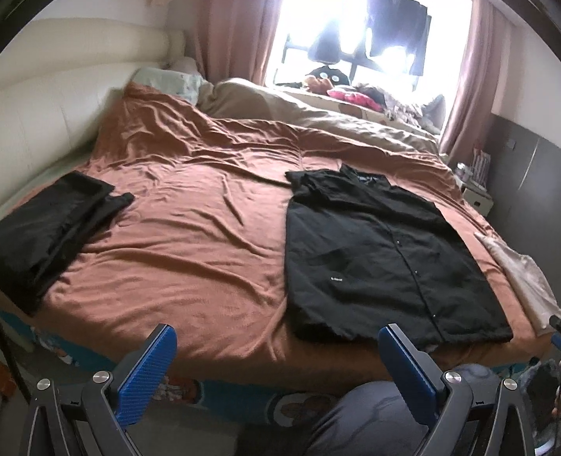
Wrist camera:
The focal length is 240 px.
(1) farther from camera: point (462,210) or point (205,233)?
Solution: Point (462,210).
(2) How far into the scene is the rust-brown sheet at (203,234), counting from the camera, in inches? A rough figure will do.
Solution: 16in.
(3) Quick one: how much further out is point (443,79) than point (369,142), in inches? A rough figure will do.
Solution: 17in.
